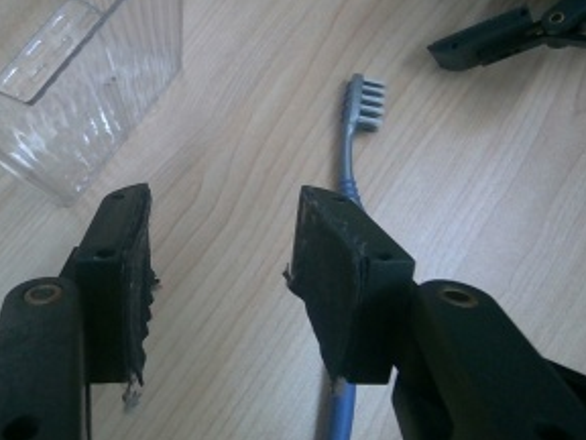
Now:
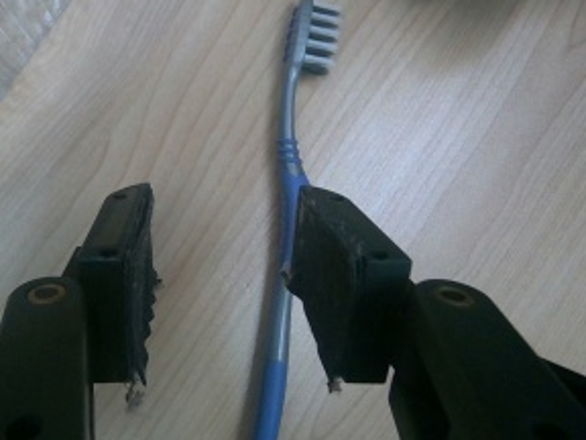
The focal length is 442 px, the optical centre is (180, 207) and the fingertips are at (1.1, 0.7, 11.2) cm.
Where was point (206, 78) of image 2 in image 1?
[279, 134]
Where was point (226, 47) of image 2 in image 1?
[294, 112]
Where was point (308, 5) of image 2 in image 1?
[359, 79]
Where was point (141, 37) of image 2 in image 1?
[228, 104]
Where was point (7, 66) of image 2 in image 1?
[123, 123]
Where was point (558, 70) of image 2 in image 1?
[570, 130]
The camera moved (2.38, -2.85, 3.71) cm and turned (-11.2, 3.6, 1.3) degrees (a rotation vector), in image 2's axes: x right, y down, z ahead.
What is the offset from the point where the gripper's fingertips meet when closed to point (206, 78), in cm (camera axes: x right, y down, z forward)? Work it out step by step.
Same point in image 1: (279, 134)
Lens distortion: small
With the camera's turn undone = (279, 134) rotated by (11.2, -3.6, -1.3) degrees = (252, 40)
Parallax in x = 252 − 206 = 46 px
Pixels from centre = 252 − 180 = 72 px
Depth = (focal length × move right − pixels from centre × move ahead) / parallax = (442 × 2.38 − 72 × 3.71) / 46 = (1051.96 − 267.12) / 46 = 784.84 / 46 = 17.1 cm
Right of the camera = (x − centre x) × depth / focal length = (206 − 180) × 17.1 / 442 = 1.0 cm
Down from the camera = (y − centre y) × depth / focal length = (78 − 207) × 17.1 / 442 = -5.0 cm
From the fingertips = (right, down, depth) − fingertips = (1.0, -5.0, 17.1) − (1.1, 0.7, 11.2) = (-0.1, -5.7, 5.9) cm
Is that point where the fingertips would close? no
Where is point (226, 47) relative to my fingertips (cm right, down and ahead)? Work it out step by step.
Same point in image 1: (294, 112)
Lens distortion: small
With the camera's turn undone = (294, 112) rotated by (11.2, -3.6, -1.3) degrees = (268, 16)
Parallax in x = 268 − 226 = 42 px
Pixels from centre = 268 − 180 = 88 px
Depth = (focal length × move right − pixels from centre × move ahead) / parallax = (442 × 2.38 − 88 × 3.71) / 42 = (1051.96 − 326.48) / 42 = 725.48 / 42 = 17.3 cm
Right of the camera = (x − centre x) × depth / focal length = (226 − 180) × 17.3 / 442 = 1.8 cm
Down from the camera = (y − centre y) × depth / focal length = (47 − 207) × 17.3 / 442 = -6.3 cm
From the fingertips = (right, down, depth) − fingertips = (1.8, -6.3, 17.3) − (1.1, 0.7, 11.2) = (0.7, -7.0, 6.1) cm
Is that point where the fingertips would close? no
